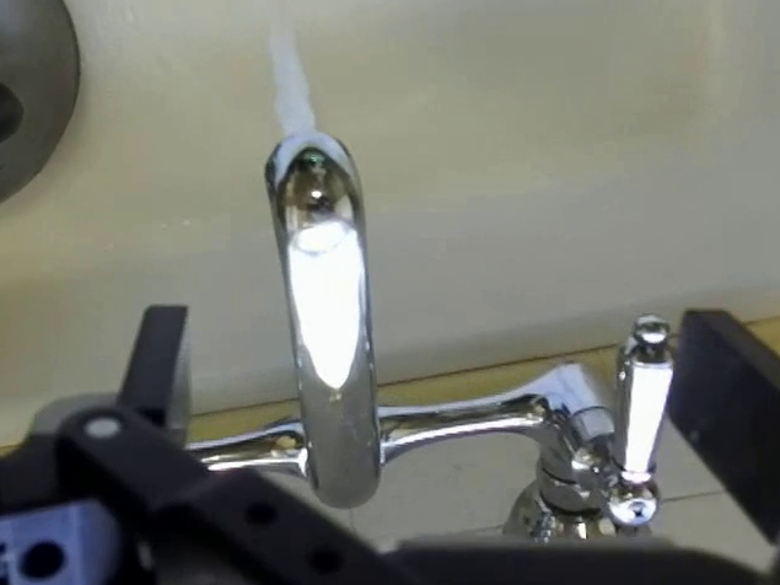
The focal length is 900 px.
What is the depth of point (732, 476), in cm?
13.9
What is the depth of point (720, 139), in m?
0.629
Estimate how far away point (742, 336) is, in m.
0.142
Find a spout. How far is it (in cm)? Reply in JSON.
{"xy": [313, 178], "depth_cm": 26.6}
